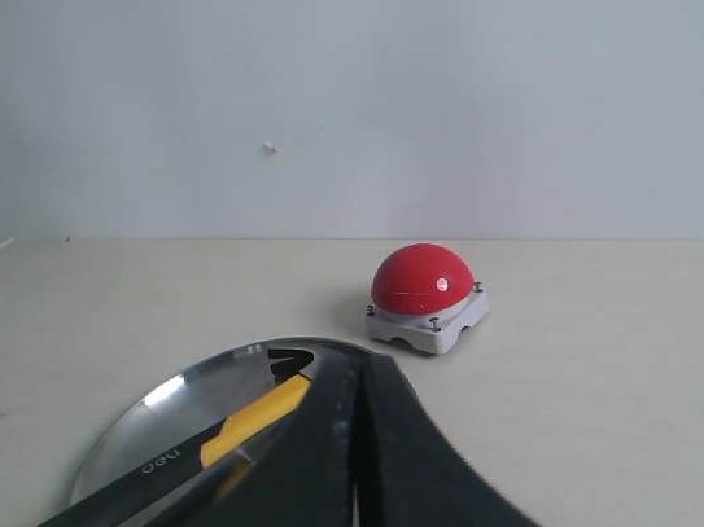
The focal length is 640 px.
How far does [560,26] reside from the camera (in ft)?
1.851

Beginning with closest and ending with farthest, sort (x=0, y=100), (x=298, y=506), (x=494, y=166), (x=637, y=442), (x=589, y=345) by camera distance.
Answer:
(x=298, y=506) < (x=637, y=442) < (x=589, y=345) < (x=494, y=166) < (x=0, y=100)

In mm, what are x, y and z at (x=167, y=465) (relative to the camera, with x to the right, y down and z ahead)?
(-115, 126, 412)

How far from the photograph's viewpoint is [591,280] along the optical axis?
1.947ft

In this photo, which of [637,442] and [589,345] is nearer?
[637,442]

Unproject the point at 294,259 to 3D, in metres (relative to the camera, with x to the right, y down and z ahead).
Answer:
(-0.067, -0.005, 0.749)

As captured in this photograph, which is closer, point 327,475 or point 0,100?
point 327,475

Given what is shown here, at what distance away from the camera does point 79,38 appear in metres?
0.742

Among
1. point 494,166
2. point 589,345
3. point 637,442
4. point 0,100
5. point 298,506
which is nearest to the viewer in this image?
point 298,506

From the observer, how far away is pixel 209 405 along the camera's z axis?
514 millimetres

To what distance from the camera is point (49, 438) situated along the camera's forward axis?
1.810ft

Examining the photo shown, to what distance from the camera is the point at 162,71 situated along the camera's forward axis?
0.729 metres

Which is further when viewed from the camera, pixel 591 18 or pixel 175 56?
pixel 175 56

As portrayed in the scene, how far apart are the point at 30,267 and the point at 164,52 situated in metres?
0.383

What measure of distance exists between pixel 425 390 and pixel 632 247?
272mm

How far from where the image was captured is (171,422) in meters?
0.499

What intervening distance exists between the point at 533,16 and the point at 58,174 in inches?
25.47

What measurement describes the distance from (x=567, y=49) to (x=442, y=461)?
0.568 meters

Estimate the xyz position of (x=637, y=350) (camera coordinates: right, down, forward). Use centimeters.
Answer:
(21.9, 6.6, 49.9)

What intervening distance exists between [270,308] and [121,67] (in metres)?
0.344

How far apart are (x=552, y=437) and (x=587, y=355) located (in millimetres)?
92

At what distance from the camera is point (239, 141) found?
747mm

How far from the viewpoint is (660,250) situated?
2.009 feet
